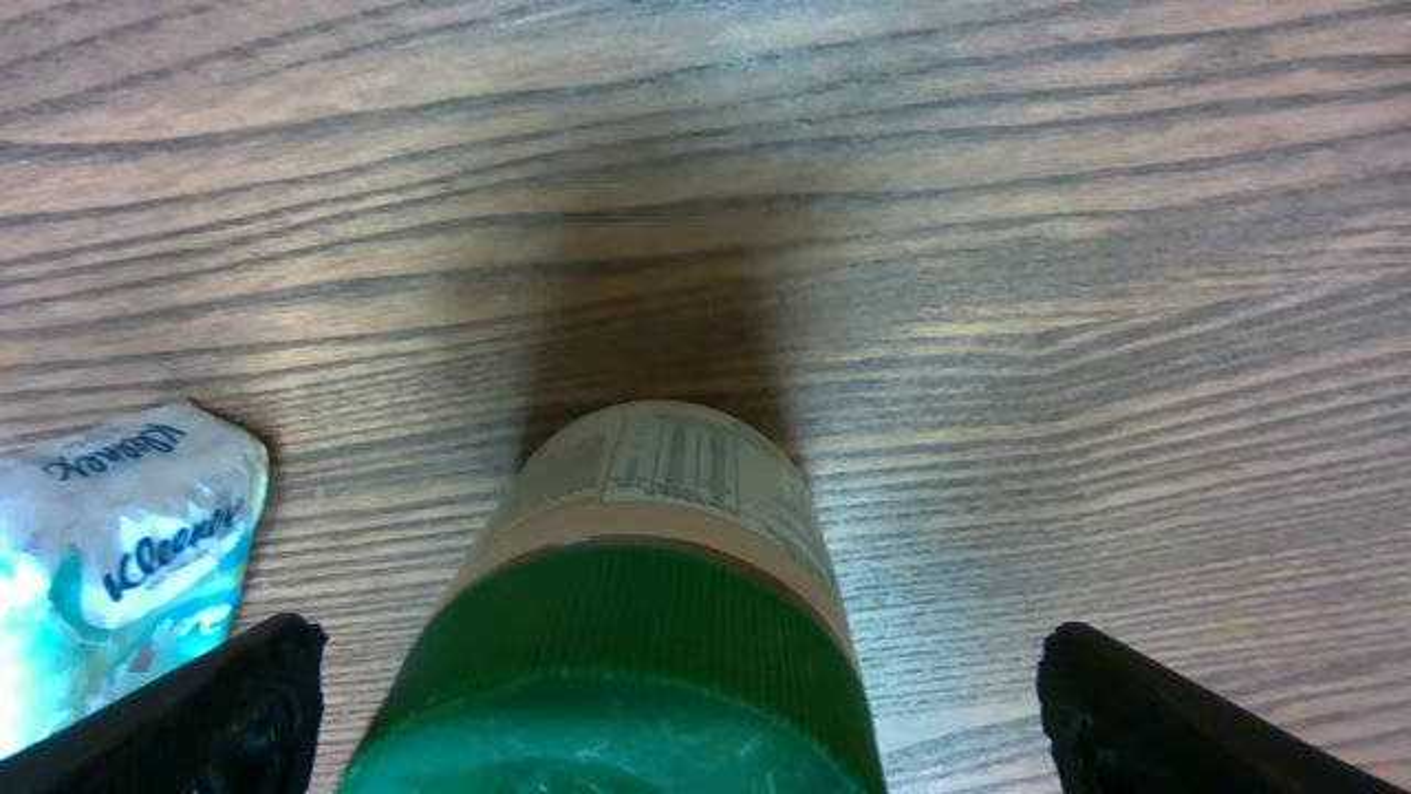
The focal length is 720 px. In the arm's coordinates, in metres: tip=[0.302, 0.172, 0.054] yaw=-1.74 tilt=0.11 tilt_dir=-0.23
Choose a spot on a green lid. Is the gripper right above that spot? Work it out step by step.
Green lid: at (640, 640)
Where the gripper would land: (698, 466)
Gap right in the image ≈ -0.006 m
Gap up in the image ≈ 0.014 m (measured parallel to the ground, though from here the point appears below the landing spot)
Image right, in the arm's axes = (cos(yaw), sin(yaw)) = (cos(-1.74), sin(-1.74)) = (-0.168, -0.986)
Image up, in the arm's axes = (-sin(yaw), cos(yaw)) = (0.986, -0.168)
Move = gap right * image right + gap up * image up = -0.006 * (-0.168, -0.986) + 0.014 * (0.986, -0.168) = (0.015, 0.004) m
New position = tip + move = (0.302, 0.172) + (0.015, 0.004) = (0.317, 0.176) m
Distance to move = sqrt(0.015^2 + 0.004^2) = 0.016 m
Lined up (within 0.02 m)? 0.016 < 0.02, so yes
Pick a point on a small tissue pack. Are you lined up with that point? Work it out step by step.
Small tissue pack: at (111, 550)
Where the gripper would land: (698, 466)
Gap right in the image ≈ -0.095 m
Gap up in the image ≈ 0.003 m
Image right, in the arm's axes = (cos(yaw), sin(yaw)) = (cos(-1.74), sin(-1.74)) = (-0.168, -0.986)
Image up, in the arm's axes = (-sin(yaw), cos(yaw)) = (0.986, -0.168)
Move = gap right * image right + gap up * image up = -0.095 * (-0.168, -0.986) + 0.003 * (0.986, -0.168) = (0.019, 0.093) m
New position = tip + move = (0.302, 0.172) + (0.019, 0.093) = (0.321, 0.265) m
Distance to move = sqrt(0.019^2 + 0.093^2) = 0.095 m
Lined up (within 0.02 m)? 0.095 >= 0.02, so no
